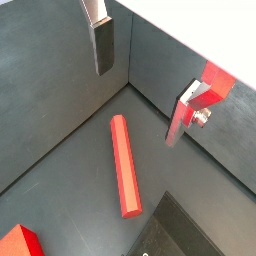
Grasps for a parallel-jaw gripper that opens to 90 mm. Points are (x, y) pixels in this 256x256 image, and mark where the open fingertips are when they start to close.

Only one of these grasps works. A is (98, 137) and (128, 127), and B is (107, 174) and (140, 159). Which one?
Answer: B

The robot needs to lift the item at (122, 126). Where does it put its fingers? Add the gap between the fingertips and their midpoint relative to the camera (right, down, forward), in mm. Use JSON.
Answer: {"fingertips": [[110, 167], [137, 161]], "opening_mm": 55, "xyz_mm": [-2, 51, 303]}

